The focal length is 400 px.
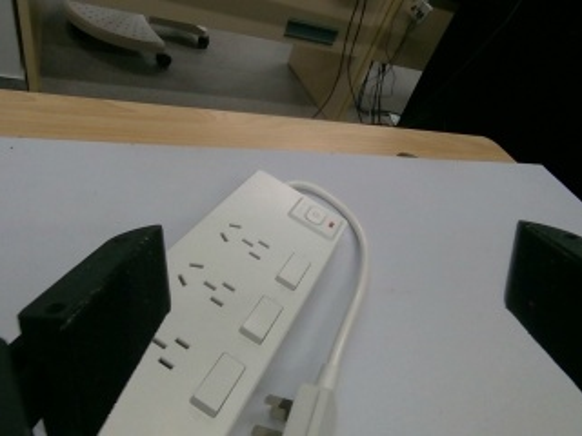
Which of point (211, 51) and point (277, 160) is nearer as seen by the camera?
point (277, 160)

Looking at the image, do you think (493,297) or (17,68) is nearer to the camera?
(493,297)

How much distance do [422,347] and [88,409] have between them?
257 mm

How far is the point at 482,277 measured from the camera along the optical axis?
0.36 metres

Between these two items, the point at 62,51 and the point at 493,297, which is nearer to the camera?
the point at 493,297

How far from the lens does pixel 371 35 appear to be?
152.6 cm

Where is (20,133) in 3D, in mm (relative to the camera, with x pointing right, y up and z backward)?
(-219, 69, -322)

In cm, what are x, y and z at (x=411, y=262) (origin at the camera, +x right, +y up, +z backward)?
(10.6, -3.9, -34.3)

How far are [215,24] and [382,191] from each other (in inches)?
46.23

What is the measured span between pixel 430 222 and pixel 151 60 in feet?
5.42

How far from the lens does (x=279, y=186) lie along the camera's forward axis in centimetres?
31.4

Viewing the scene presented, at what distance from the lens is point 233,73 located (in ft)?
6.12

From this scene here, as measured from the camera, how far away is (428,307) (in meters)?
0.31

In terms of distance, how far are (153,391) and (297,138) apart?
0.34 meters

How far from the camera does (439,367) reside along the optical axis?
27.2 centimetres

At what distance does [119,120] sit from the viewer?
375 millimetres

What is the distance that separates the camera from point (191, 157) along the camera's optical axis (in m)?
0.34

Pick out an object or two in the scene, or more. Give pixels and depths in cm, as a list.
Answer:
- white plastic power strip (230, 300): 22.5 cm
